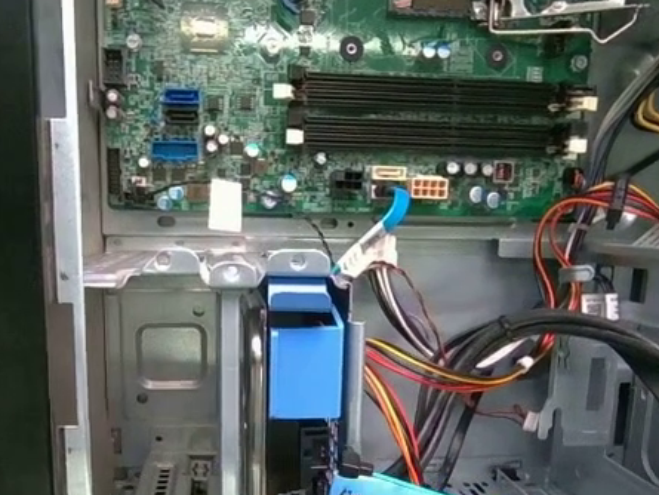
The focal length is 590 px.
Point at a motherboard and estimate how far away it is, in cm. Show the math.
Location: (320, 77)
Edge pixels: (103, 79), (582, 84)
Apparent size = √((582 − 103)² + (84 − 79)²) = 479 px
Real size ≈ 24.6 cm
Depth = focal length × real size / apparent size = 590 × 24.6 / 479 = 30.3 cm
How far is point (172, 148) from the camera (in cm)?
29.4
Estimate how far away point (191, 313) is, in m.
0.326
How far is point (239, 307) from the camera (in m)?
0.168
